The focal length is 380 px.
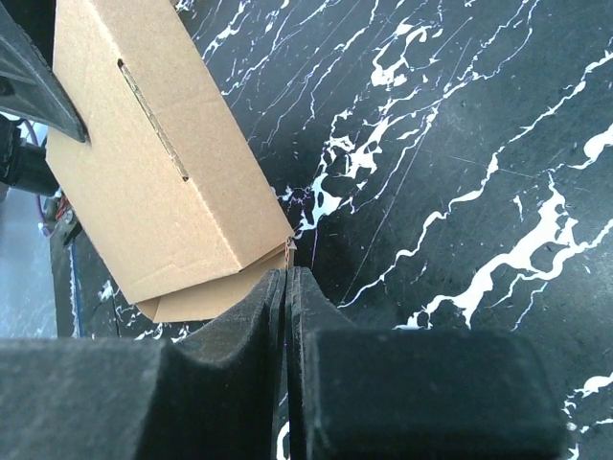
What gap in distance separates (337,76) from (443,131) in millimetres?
90

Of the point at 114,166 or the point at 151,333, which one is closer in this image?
the point at 114,166

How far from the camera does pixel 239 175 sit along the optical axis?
162 millimetres

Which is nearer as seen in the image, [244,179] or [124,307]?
[244,179]

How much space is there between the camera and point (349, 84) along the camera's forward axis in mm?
238

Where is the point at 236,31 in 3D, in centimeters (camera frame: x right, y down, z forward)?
(-6.4, -18.2, 33.6)

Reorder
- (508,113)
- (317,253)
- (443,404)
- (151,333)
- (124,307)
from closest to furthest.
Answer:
(443,404) → (508,113) → (317,253) → (151,333) → (124,307)

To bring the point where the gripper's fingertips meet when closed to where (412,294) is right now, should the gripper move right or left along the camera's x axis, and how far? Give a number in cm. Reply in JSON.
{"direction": "right", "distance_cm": 5.9}

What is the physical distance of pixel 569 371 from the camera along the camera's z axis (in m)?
0.14

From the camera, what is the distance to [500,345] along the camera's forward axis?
0.03 meters

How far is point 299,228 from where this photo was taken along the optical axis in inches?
9.37

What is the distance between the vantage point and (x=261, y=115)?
28.6 centimetres

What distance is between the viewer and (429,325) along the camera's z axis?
0.17 m

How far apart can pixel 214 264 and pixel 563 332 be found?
14.4 cm

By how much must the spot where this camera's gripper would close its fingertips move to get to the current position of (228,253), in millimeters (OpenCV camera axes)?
(-25, -8, 7)

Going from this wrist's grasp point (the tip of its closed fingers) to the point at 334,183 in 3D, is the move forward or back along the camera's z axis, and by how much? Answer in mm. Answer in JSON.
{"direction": "forward", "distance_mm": 78}

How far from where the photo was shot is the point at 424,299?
17.8 cm

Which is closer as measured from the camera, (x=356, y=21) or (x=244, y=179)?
(x=244, y=179)

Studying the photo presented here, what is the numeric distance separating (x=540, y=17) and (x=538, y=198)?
0.287 feet

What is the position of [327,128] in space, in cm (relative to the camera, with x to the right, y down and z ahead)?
(1.3, -6.7, 24.1)

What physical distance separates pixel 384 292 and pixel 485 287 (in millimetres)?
48

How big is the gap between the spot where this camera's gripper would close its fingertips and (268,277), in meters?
0.02

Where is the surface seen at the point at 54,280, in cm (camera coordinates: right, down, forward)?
(-32.7, 6.0, 48.1)

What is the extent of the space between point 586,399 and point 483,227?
0.07m

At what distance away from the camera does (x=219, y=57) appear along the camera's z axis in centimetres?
34.4

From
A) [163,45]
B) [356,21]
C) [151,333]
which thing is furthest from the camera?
[151,333]

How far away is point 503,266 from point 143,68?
167mm
